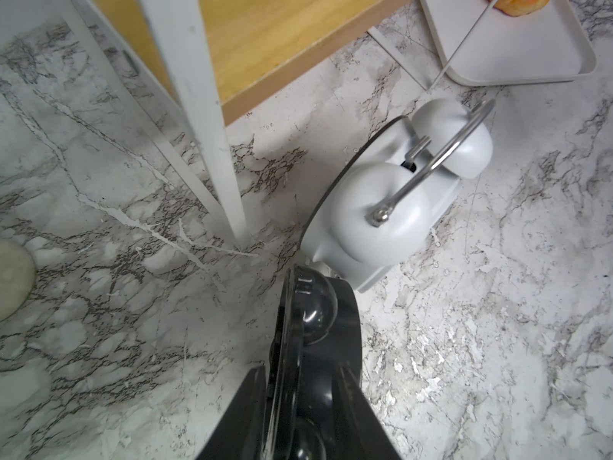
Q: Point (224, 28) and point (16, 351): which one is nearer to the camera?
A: point (224, 28)
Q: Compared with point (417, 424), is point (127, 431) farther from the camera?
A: no
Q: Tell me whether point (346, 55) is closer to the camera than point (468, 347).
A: no
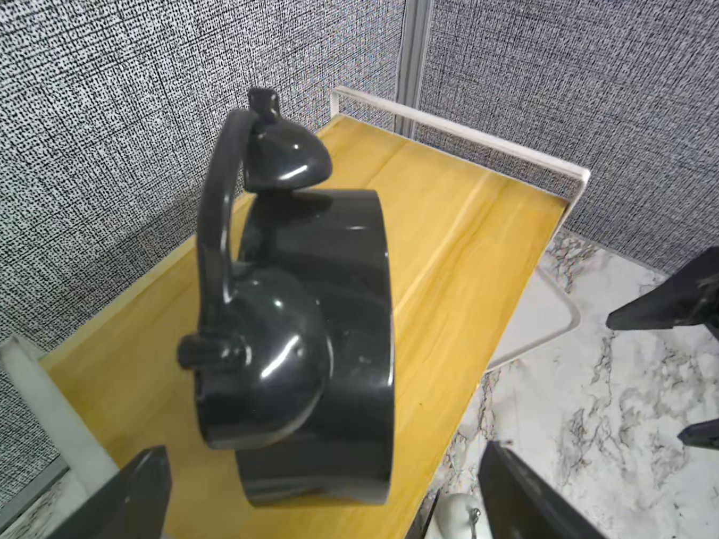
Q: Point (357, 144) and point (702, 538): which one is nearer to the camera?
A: point (357, 144)
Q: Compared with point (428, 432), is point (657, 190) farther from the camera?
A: yes
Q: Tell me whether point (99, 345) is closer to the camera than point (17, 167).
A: yes
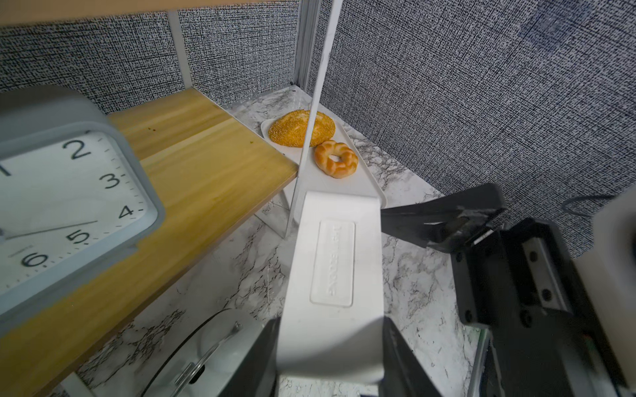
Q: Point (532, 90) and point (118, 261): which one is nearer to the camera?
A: point (118, 261)
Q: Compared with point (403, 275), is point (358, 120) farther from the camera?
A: yes
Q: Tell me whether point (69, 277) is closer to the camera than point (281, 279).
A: yes
